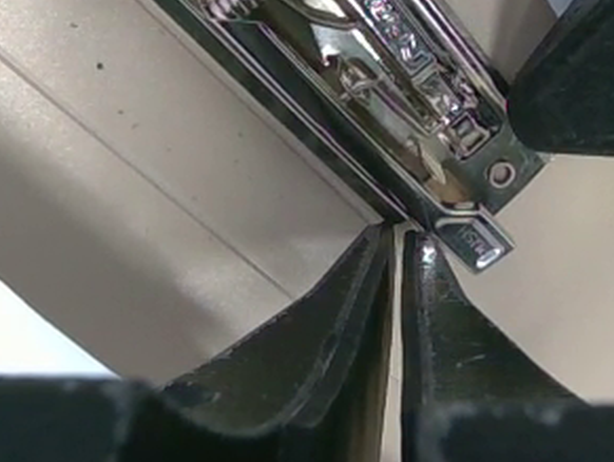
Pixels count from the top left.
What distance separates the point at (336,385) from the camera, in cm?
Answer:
8.1 centimetres
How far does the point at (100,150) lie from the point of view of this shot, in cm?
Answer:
14.0 centimetres
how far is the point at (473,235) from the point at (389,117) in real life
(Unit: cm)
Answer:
3.1 centimetres
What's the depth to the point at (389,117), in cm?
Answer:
14.4 centimetres
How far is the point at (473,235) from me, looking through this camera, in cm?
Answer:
15.9 centimetres
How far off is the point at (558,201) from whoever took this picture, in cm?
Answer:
16.2 centimetres
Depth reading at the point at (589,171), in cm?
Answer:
16.0 centimetres
